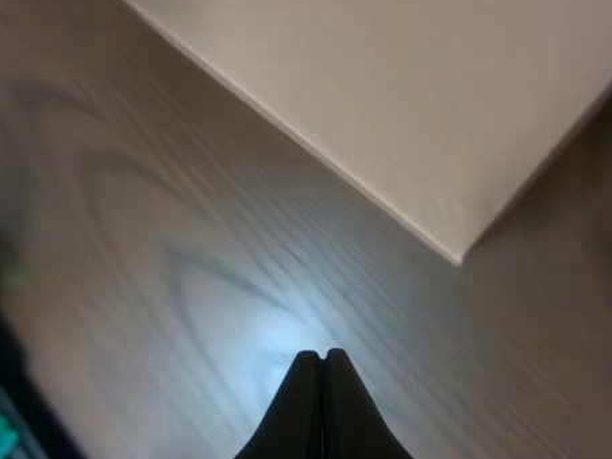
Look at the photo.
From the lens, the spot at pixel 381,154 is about 16.2 cm away.
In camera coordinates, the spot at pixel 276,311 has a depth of 28.8 cm.
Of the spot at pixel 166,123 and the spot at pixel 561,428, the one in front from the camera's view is the spot at pixel 561,428.
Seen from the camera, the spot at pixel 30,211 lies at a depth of 36.9 cm.
